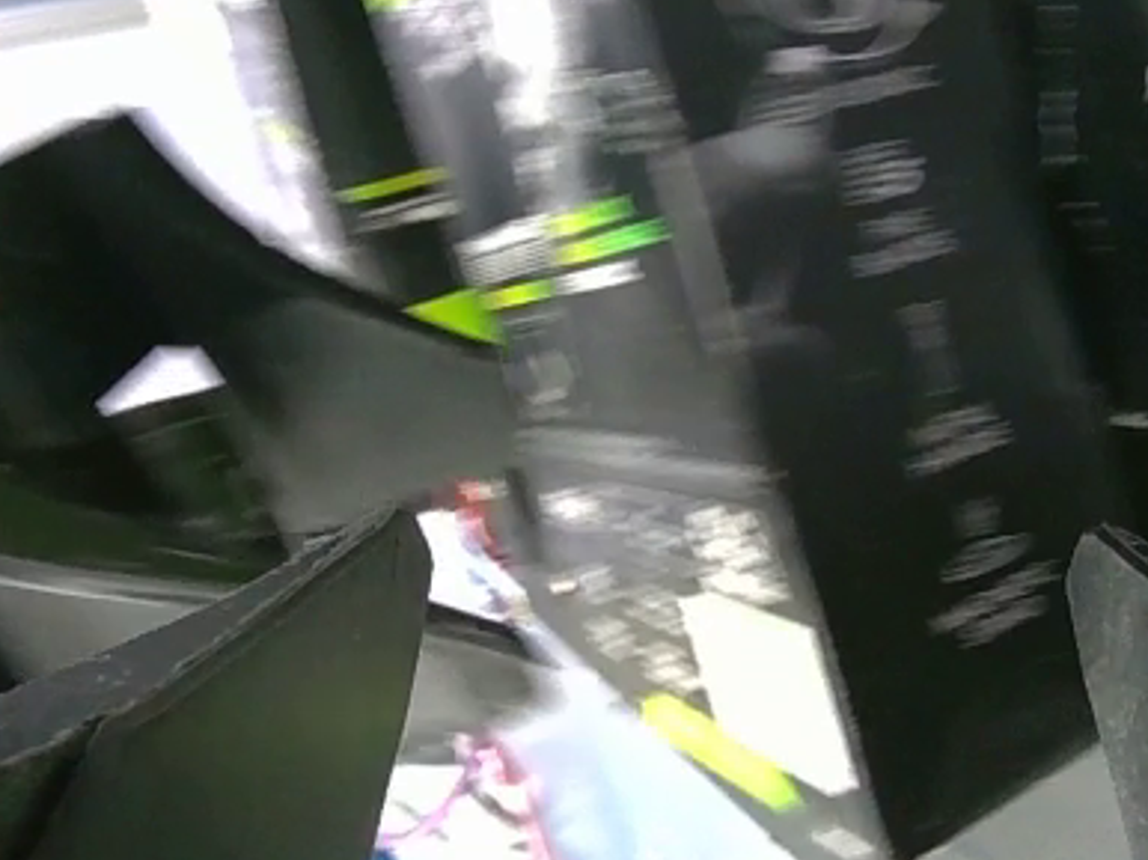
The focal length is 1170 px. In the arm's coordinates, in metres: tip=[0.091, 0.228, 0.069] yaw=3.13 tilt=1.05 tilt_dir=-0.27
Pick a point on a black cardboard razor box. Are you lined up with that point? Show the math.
Black cardboard razor box: at (816, 474)
Going straight down, the gripper lands at: (752, 551)
Offset right in the picture ~ 0.005 m
Offset up in the picture ~ 0.014 m
Picture right, in the arm's axes = (cos(yaw), sin(yaw)) = (cos(3.13), sin(3.13)) = (-1.000, 0.012)
Picture up, in the arm's axes = (-sin(yaw), cos(yaw)) = (-0.012, -1.000)
Move = offset right * picture right + offset up * picture up = 0.005 * (-1.000, 0.012) + 0.014 * (-0.012, -1.000) = (-0.005, -0.014) m
Target = tip + move = (0.091, 0.228) + (-0.005, -0.014) = (0.086, 0.214) m
Distance to move = sqrt((-0.005)**2 + (-0.014)**2) = 0.015 m
Lined up (within 0.02 m)? 0.015 < 0.02, so yes
